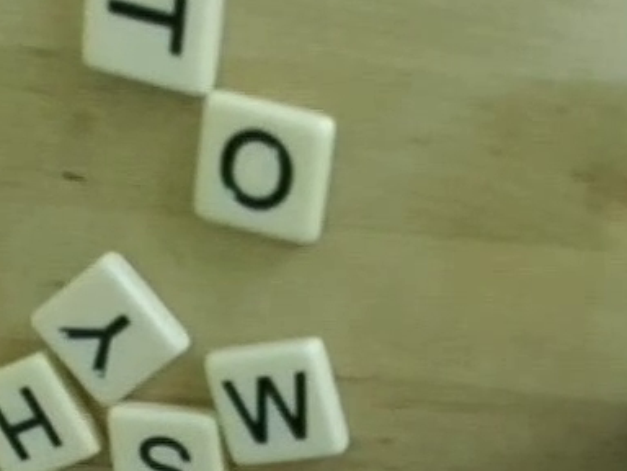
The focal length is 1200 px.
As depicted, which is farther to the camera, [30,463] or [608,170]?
[30,463]

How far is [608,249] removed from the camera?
0.166 m

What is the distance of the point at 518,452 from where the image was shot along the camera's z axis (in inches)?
7.06

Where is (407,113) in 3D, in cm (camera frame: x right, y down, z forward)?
(1.3, -1.7, 16.9)

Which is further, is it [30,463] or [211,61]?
[30,463]

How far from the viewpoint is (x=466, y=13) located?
0.163 metres

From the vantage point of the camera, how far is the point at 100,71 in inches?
7.00

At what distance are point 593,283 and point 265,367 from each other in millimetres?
51

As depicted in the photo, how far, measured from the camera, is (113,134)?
18.5 centimetres

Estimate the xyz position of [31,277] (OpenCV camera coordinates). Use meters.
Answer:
(-0.043, 0.007, 0.197)

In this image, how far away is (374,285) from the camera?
179 millimetres

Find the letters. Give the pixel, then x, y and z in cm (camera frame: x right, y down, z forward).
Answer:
(170, 463), at (-2.2, 3.7, 19.4)

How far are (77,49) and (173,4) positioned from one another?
1.9 centimetres

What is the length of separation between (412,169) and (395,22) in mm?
20

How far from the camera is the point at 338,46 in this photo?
17.0 cm

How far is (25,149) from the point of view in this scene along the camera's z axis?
190mm

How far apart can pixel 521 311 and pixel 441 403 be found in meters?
0.020
